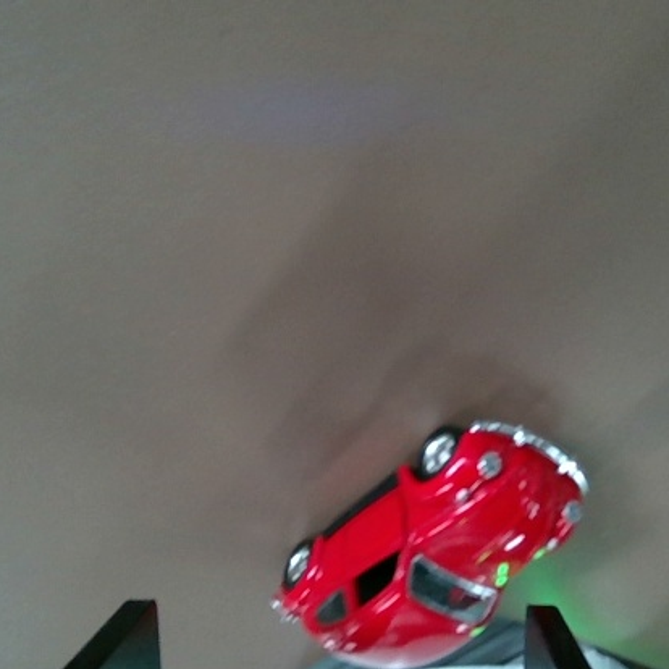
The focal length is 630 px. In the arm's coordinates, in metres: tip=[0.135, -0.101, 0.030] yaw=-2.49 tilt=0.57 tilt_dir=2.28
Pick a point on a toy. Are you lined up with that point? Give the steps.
Toy: pixel (401, 580)
Spot straight below the gripper: (347, 549)
Error right in the image ≈ 0.015 m
Error up in the image ≈ 0.005 m, after correcting for the viewing angle (in raw pixels, the point is below the landing spot)
Image right, in the arm's axes = (cos(yaw), sin(yaw)) = (cos(-2.49), sin(-2.49)) = (-0.795, -0.606)
Image up, in the arm's axes = (-sin(yaw), cos(yaw)) = (0.606, -0.795)
Move = error right × image right + error up × image up = 0.015 × (-0.795, -0.606) + 0.005 × (0.606, -0.795) = (-0.009, -0.013) m
Target = tip + move = (0.135, -0.101) + (-0.009, -0.013) = (0.126, -0.114) m
Length of the move = √((-0.009)² + (-0.013)²) = 0.016 m
Lined up (within 0.02 m)? 0.016 < 0.02, so yes
